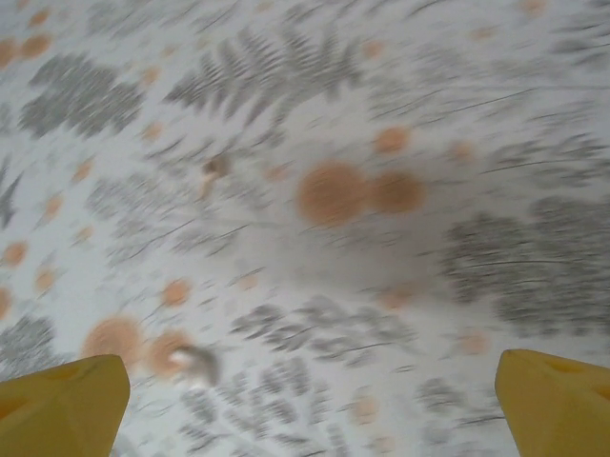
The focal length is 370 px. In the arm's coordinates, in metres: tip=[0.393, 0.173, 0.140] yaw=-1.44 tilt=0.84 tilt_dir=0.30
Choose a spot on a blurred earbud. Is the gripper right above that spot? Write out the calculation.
Blurred earbud: pixel (191, 362)
Spot straight below the gripper: (352, 374)
Error right in the image ≈ -0.097 m
Error up in the image ≈ 0.009 m
Image right, in the arm's axes = (cos(yaw), sin(yaw)) = (cos(-1.44), sin(-1.44)) = (0.130, -0.991)
Image up, in the arm's axes = (-sin(yaw), cos(yaw)) = (0.991, 0.130)
Move = error right * image right + error up * image up = -0.097 * (0.130, -0.991) + 0.009 * (0.991, 0.130) = (-0.004, 0.097) m
Goal = tip + move = (0.393, 0.173) + (-0.004, 0.097) = (0.389, 0.270) m
Distance to move = sqrt((-0.004)^2 + 0.097^2) = 0.097 m
Lined up (within 0.02 m)? 0.097 >= 0.02, so no
